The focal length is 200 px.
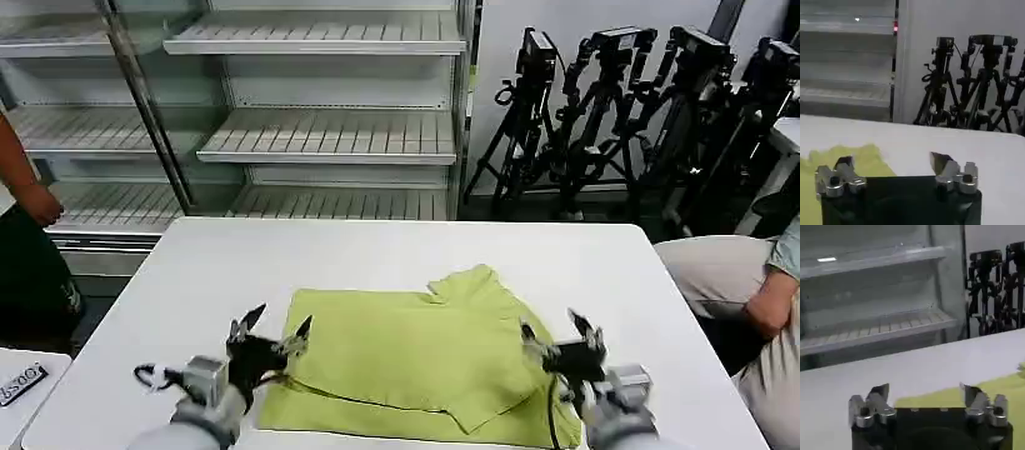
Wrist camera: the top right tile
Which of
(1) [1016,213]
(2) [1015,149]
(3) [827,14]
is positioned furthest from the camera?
(3) [827,14]

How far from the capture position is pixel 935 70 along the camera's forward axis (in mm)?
1157

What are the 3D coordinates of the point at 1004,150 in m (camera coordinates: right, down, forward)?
(0.221, 0.093, 0.514)

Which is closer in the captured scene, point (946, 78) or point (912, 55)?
point (946, 78)

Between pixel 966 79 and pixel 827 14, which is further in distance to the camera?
pixel 827 14

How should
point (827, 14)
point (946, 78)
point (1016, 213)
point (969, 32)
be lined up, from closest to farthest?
point (1016, 213)
point (946, 78)
point (827, 14)
point (969, 32)

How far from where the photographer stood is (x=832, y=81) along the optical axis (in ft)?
4.470

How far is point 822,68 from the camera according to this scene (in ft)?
4.503

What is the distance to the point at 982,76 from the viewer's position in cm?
116.7

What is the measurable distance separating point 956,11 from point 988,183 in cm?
132.2

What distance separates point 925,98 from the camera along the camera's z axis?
132.3 cm

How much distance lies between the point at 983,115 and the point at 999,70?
307mm

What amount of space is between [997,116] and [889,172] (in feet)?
3.759

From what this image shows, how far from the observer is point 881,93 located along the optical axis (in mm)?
1190

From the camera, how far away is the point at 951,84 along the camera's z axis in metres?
1.186

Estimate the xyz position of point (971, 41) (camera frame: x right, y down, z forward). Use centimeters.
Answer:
(29.8, -36.4, 108.2)

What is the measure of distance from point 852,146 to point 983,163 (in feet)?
0.950

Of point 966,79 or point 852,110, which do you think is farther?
point 852,110

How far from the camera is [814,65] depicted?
53.68 inches

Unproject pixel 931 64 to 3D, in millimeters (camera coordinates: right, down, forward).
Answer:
(128, -341, 1472)

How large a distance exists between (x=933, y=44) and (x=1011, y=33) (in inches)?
21.48

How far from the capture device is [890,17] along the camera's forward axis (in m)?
1.296

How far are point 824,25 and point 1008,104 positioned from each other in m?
1.167
